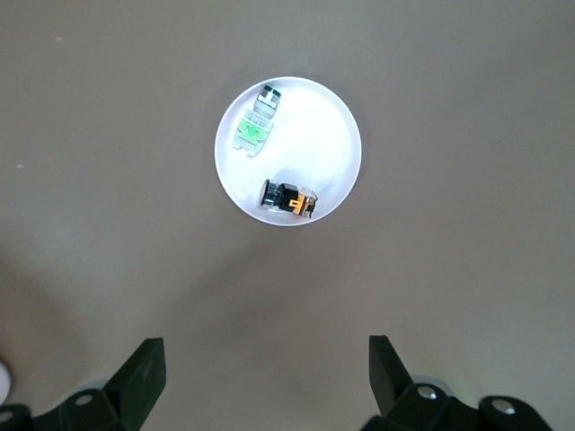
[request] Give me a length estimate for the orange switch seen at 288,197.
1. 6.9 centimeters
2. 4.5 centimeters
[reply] 1
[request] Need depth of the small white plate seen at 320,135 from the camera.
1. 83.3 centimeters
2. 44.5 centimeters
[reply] 2
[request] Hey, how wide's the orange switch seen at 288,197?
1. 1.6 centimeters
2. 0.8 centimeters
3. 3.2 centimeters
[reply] 3
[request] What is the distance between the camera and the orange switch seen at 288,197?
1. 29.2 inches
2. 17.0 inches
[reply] 2
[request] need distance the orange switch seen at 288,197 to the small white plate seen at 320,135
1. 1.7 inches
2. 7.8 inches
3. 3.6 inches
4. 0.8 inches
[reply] 3
